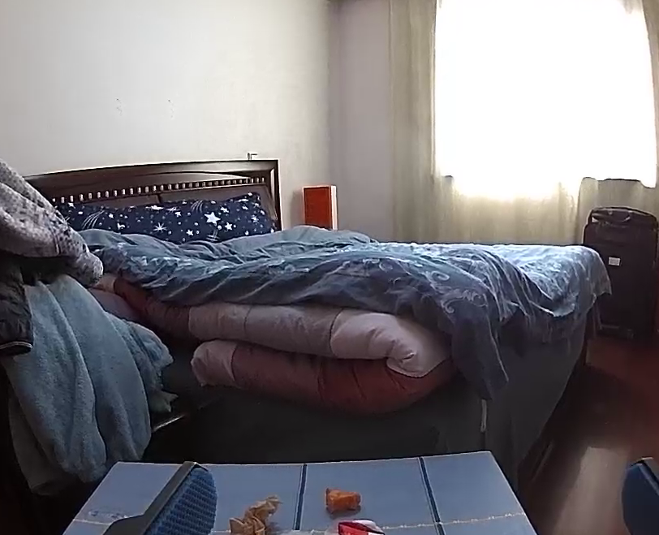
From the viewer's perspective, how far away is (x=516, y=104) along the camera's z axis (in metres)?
3.025

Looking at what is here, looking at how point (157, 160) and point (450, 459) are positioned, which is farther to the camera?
point (157, 160)

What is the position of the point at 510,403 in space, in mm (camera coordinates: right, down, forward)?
(390, 295, 1000)

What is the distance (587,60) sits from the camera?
268.8cm

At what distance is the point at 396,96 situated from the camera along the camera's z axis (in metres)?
3.525

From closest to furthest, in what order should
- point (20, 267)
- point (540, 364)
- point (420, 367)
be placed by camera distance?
1. point (420, 367)
2. point (20, 267)
3. point (540, 364)

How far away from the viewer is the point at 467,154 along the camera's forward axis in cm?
328.8

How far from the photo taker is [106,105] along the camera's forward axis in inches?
91.94

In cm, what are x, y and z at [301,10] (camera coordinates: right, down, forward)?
(-28.3, -196.6, 346.8)

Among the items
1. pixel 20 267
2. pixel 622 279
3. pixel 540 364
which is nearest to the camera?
pixel 20 267

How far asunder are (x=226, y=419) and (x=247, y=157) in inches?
96.08

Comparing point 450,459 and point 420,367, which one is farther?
point 420,367

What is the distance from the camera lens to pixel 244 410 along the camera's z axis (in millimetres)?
966

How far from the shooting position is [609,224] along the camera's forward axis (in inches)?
98.97

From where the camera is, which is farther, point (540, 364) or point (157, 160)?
point (157, 160)

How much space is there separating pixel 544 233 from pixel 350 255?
2510 millimetres

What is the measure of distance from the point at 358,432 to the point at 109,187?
2.061 m

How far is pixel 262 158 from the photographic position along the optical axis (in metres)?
3.309

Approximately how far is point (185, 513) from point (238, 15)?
343.5cm

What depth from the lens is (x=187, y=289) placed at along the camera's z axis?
3.562ft

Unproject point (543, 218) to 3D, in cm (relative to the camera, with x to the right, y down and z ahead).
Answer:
(138.0, -34.2, 303.2)

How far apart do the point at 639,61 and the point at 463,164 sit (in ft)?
4.638

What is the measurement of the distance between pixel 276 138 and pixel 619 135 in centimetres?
227.8
